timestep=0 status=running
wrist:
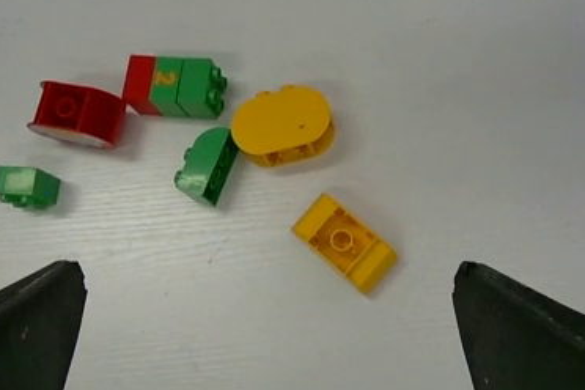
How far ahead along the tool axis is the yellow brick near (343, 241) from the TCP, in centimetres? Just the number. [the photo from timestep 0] 14.3
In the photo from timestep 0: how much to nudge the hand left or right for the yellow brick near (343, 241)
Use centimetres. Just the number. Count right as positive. 4.7
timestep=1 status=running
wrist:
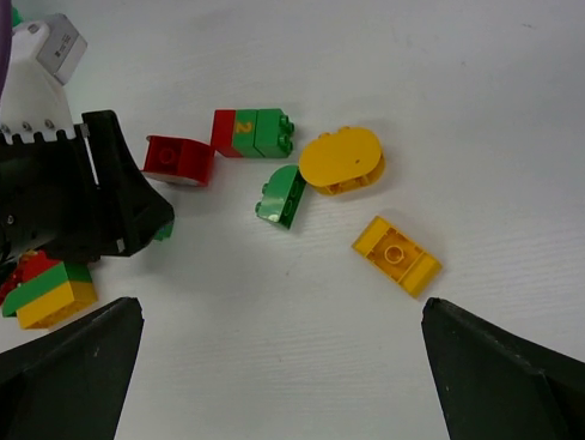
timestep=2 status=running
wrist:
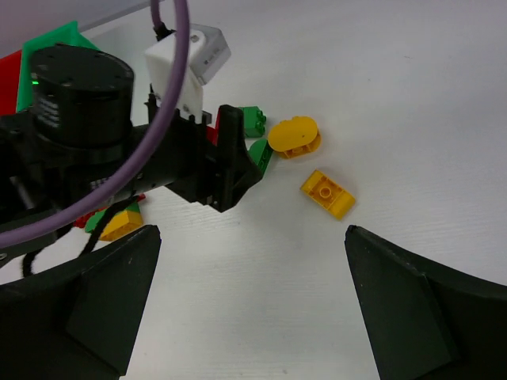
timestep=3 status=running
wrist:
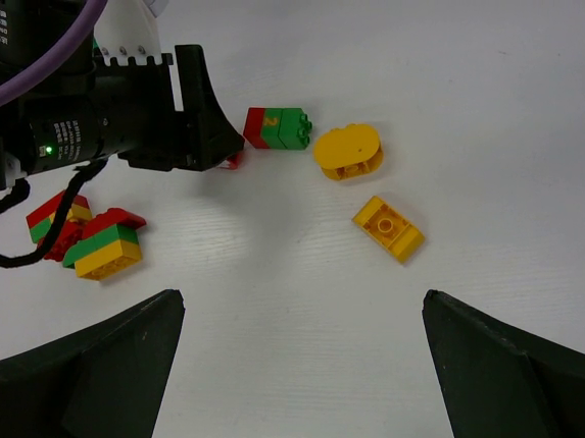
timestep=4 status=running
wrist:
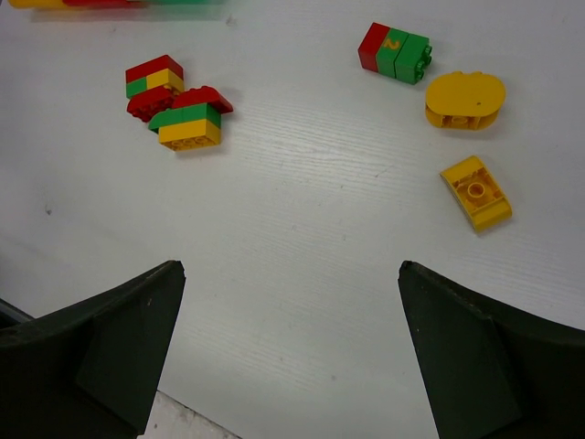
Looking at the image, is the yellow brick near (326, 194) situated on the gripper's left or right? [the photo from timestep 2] right
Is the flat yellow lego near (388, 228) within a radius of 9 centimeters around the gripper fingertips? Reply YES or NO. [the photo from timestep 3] NO.
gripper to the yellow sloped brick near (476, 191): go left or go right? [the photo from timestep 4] right
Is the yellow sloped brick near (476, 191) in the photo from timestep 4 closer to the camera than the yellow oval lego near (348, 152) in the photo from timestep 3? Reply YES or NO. YES.
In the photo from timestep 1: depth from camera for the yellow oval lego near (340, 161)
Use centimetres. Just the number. 35.3
